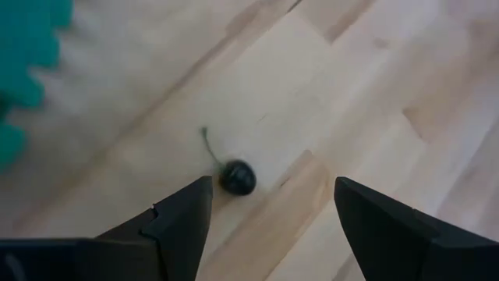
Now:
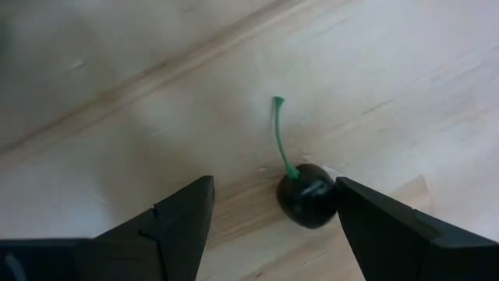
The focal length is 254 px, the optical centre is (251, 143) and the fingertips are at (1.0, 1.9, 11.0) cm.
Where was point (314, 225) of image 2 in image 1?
[246, 192]
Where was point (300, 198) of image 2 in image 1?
[230, 179]
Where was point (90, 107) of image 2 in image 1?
[90, 164]
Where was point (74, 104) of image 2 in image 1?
[78, 166]
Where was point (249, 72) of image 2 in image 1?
[182, 116]
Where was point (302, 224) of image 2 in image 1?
[237, 194]
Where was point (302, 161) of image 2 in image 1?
[230, 159]
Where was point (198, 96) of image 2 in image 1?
[155, 138]
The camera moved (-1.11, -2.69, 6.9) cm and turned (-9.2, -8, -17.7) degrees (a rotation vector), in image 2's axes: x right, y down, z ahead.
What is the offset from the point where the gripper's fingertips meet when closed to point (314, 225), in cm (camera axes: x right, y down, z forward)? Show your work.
In image 1: (246, 192)
Lens distortion: small
Without the rotation = (246, 192) rotated by (9.2, 8, 17.7) degrees = (273, 153)
Parallax in y = 153 - 225 = -72 px
Pixels from centre = 153 - 143 = 10 px
Depth = (focal length * move down - pixels from centre * move ahead) / parallax = (254 * (-2.69) - 10 * 6.9) / (-72) = (-683.26 - 69) / (-72) = -752.26 / (-72) = 10.4 cm
Right of the camera = (x - centre x) * depth / focal length = (314 - 251) * 10.4 / 254 = 2.6 cm
Down from the camera = (y - centre y) * depth / focal length = (225 - 143) * 10.4 / 254 = 3.4 cm
From the fingertips = (right, down, depth) - fingertips = (2.6, 3.4, 10.4) - (1.0, 1.9, 11.0) = (1.6, 1.5, -0.6) cm
Between the fingers? maybe
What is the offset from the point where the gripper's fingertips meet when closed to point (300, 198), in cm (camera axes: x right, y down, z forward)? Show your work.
In image 1: (230, 179)
Lens distortion: small
Without the rotation = (230, 179) rotated by (9.2, 8, 17.7) degrees = (261, 136)
Parallax in y = 136 - 198 = -62 px
Pixels from centre = 136 - 143 = -7 px
Depth = (focal length * move down - pixels from centre * move ahead) / parallax = (254 * (-2.69) - (-7) * 6.9) / (-62) = (-683.26 - (-48.3)) / (-62) = -634.96 / (-62) = 10.2 cm
Right of the camera = (x - centre x) * depth / focal length = (300 - 251) * 10.2 / 254 = 2.0 cm
Down from the camera = (y - centre y) * depth / focal length = (198 - 143) * 10.2 / 254 = 2.2 cm
From the fingertips = (right, down, depth) - fingertips = (2.0, 2.2, 10.2) - (1.0, 1.9, 11.0) = (1.0, 0.3, -0.8) cm
Between the fingers? yes
